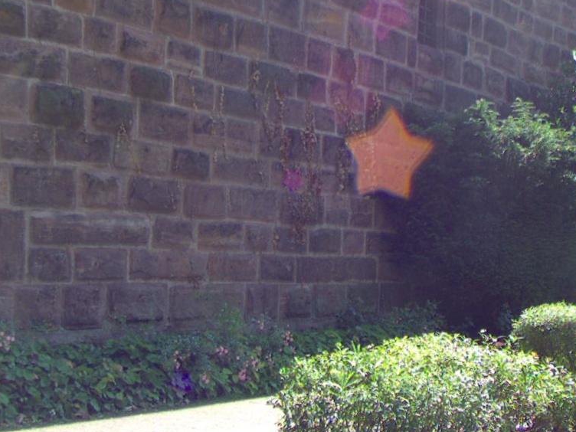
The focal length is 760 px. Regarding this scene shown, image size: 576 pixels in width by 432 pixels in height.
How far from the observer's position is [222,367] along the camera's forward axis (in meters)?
7.36

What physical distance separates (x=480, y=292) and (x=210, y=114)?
479 centimetres

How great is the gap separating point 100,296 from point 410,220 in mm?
5011

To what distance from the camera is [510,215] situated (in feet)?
37.2

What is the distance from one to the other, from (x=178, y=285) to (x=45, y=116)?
95.4 inches

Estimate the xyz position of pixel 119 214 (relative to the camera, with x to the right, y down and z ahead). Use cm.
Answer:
(-185, -1, 821)

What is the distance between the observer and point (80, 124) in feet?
25.8

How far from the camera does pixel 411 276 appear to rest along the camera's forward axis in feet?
39.1

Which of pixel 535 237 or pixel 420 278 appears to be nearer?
pixel 535 237

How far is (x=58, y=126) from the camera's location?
7715 mm

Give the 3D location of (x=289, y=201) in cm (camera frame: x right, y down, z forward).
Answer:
(0, -18, 1006)

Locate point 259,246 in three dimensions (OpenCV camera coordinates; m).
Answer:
(-0.37, 0.37, 9.63)

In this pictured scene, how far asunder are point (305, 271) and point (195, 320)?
1.97 m

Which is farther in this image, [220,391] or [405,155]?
[405,155]

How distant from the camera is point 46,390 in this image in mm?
6082

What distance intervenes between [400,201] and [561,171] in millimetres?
2327

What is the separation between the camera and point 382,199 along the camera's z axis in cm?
1138

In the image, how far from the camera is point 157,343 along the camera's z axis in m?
7.53

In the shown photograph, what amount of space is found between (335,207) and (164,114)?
308cm

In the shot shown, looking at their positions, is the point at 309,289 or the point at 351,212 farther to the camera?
the point at 351,212

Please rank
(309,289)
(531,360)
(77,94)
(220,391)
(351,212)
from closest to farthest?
(531,360) → (220,391) → (77,94) → (309,289) → (351,212)

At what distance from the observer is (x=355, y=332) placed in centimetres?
924

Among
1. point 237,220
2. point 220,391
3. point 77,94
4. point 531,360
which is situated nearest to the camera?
point 531,360
